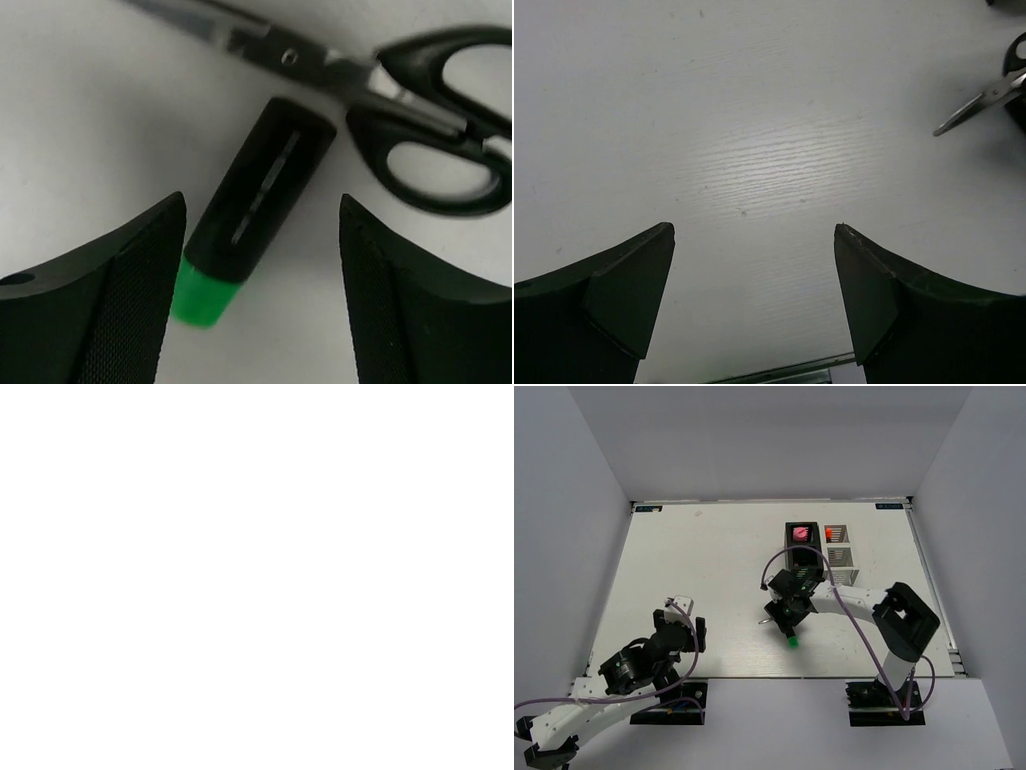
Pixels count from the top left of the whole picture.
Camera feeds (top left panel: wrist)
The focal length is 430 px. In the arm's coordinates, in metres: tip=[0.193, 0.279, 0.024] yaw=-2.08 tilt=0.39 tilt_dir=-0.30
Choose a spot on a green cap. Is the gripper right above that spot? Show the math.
Green cap: pixel (205, 297)
Going straight down, the gripper lands at: (261, 204)
Gap right in the image ~ -0.022 m
Gap up in the image ~ -0.042 m
Image right, in the arm's axes = (cos(yaw), sin(yaw)) = (cos(-2.08), sin(-2.08)) = (-0.487, -0.873)
Image up, in the arm's axes = (-sin(yaw), cos(yaw)) = (0.873, -0.487)
Move = gap right * image right + gap up * image up = -0.022 * (-0.487, -0.873) + (-0.042) * (0.873, -0.487) = (-0.026, 0.040) m
Goal = tip + move = (0.193, 0.279) + (-0.026, 0.040) = (0.167, 0.319) m
Length of the move = sqrt((-0.026)**2 + 0.040**2) = 0.048 m
Lined up (within 0.02 m)? 0.048 >= 0.02, so no
